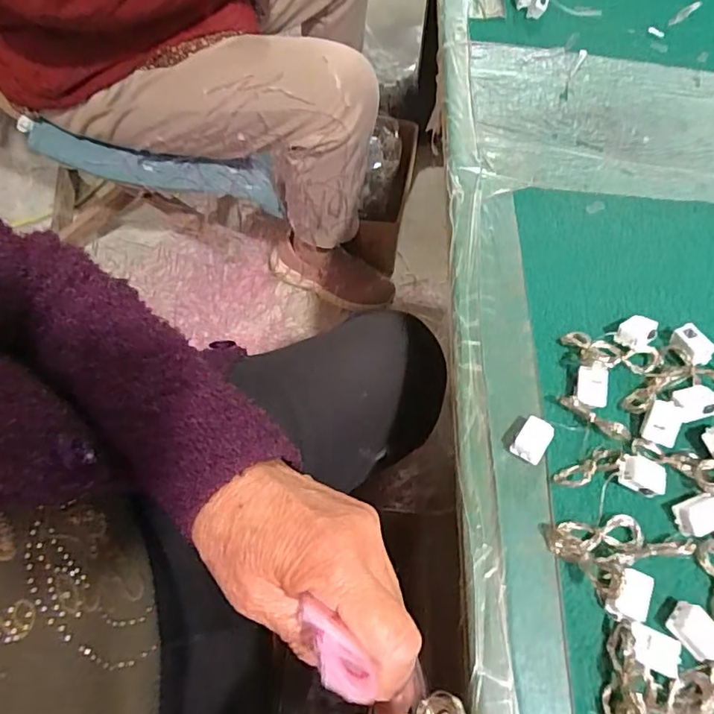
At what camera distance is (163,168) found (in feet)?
2.705

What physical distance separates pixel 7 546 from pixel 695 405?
1.315 feet

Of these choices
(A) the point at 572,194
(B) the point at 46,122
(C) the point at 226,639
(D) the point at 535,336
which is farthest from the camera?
(B) the point at 46,122

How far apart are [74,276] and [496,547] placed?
30.2cm

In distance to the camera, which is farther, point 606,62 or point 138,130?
point 138,130

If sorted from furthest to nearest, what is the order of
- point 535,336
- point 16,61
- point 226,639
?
point 16,61
point 535,336
point 226,639

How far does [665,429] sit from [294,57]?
0.591 metres

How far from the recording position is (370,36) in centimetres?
117.0

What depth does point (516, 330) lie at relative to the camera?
404 mm

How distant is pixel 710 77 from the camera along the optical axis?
0.545 m

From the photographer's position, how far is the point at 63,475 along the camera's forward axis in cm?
23.7

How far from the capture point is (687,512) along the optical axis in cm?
32.8

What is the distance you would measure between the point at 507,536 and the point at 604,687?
0.091 metres

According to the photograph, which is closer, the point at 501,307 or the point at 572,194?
the point at 501,307

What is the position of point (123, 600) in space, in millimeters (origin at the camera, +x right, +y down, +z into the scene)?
(-116, 121, 264)

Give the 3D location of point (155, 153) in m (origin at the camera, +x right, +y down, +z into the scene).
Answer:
(-0.307, -0.311, 0.809)

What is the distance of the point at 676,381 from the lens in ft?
1.225

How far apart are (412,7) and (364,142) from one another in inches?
27.16

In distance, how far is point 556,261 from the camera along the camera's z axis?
17.01 inches

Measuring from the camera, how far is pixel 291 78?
66.3 cm

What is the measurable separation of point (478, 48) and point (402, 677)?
0.583m

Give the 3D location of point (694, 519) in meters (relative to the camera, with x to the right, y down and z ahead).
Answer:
(0.209, 0.100, 0.328)

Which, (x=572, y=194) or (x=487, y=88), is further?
(x=487, y=88)
